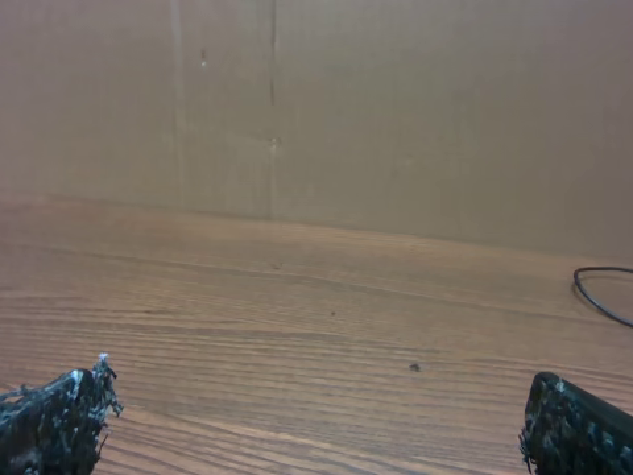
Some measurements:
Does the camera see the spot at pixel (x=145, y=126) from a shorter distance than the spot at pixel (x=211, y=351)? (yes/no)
no
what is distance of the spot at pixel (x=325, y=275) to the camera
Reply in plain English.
The spot at pixel (x=325, y=275) lies at roughly 0.516 meters from the camera.
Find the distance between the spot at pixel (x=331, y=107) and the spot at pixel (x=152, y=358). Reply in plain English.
As the crow flies, the spot at pixel (x=331, y=107) to the spot at pixel (x=152, y=358) is 0.385 meters.
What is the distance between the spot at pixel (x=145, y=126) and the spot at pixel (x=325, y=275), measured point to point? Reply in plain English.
Between the spot at pixel (x=145, y=126) and the spot at pixel (x=325, y=275), the distance is 0.361 meters.
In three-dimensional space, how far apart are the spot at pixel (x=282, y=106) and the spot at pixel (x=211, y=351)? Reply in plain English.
The distance of the spot at pixel (x=282, y=106) from the spot at pixel (x=211, y=351) is about 0.354 meters.
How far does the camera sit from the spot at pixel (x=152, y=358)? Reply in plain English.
The range from the camera to the spot at pixel (x=152, y=358) is 0.372 meters.
